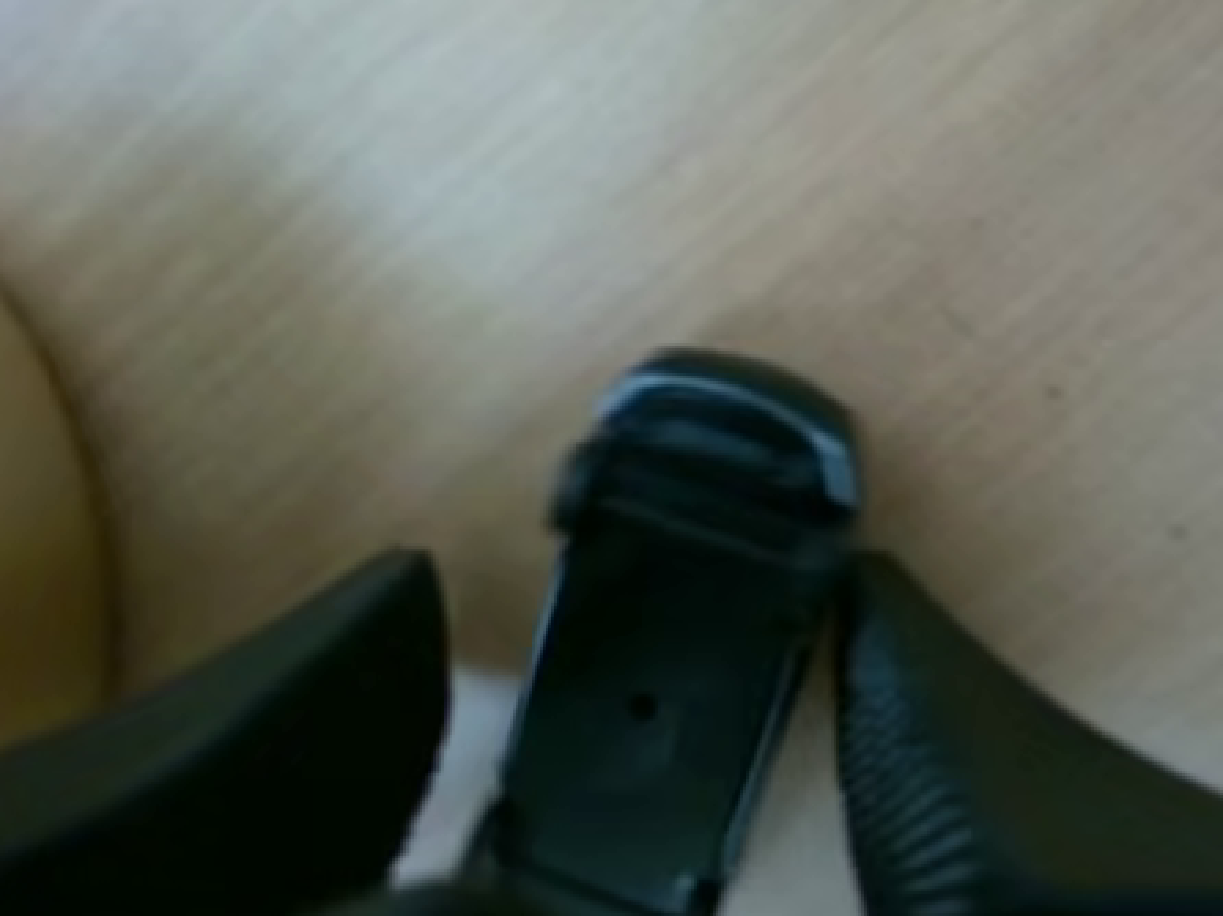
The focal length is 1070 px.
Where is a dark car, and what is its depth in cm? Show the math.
Position in the image: (684, 667)
Opposite edges: (547, 609), (791, 701)
Size in pixels = √((791 - 547)² + (701 - 609)²) = 261 px
Physical size ≈ 2.6 cm
Distance = focal length · physical size / size in pixels = 1070 · 2.6 / 261 = 10.7 cm
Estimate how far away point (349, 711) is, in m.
0.089
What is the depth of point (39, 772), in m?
0.066
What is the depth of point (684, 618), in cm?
10.4
